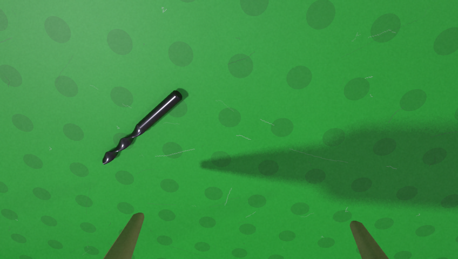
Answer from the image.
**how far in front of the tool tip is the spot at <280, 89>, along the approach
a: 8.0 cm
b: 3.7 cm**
b

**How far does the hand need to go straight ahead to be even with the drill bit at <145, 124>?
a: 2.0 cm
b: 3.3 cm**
b

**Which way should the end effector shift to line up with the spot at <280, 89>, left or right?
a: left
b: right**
b

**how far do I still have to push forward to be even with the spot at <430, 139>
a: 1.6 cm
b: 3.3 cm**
b

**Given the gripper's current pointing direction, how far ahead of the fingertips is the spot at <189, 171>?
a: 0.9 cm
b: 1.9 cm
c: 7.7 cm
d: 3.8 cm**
d

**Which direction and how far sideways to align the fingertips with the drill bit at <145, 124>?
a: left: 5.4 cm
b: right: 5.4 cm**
a

